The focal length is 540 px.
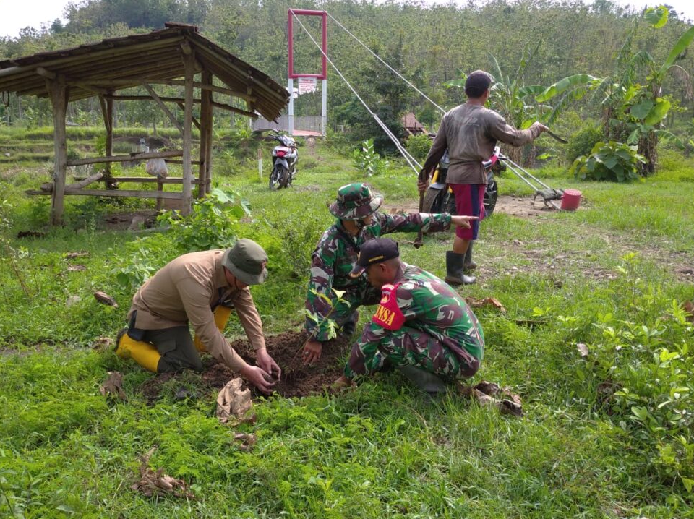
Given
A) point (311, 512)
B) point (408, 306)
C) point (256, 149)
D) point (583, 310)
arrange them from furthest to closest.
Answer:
1. point (256, 149)
2. point (583, 310)
3. point (408, 306)
4. point (311, 512)

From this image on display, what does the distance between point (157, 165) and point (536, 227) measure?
249 inches

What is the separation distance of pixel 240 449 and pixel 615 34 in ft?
155

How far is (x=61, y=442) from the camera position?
3056 millimetres

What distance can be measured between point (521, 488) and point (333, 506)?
3.10 ft

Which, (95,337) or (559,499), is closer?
(559,499)

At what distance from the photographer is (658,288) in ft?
15.4

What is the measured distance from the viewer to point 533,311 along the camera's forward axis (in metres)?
4.24

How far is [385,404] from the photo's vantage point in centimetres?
339

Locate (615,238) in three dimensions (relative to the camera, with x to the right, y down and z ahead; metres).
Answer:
(3.64, -0.28, 7.37)

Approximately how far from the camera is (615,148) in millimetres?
12890

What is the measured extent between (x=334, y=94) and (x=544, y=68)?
15.1 metres

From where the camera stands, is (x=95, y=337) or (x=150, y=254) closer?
(x=95, y=337)

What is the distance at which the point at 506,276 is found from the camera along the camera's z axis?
5.75 metres

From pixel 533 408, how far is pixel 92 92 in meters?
8.89

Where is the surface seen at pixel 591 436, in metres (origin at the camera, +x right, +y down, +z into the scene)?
(1.34, 0.97, 2.97)

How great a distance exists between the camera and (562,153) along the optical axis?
2085 centimetres

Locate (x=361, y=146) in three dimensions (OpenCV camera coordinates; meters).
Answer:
(0.60, -4.78, 22.99)

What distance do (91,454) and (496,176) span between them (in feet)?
42.3

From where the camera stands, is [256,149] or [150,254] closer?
[150,254]

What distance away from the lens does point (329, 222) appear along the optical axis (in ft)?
23.8

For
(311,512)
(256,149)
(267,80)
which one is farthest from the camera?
(256,149)

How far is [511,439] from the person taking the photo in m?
3.01
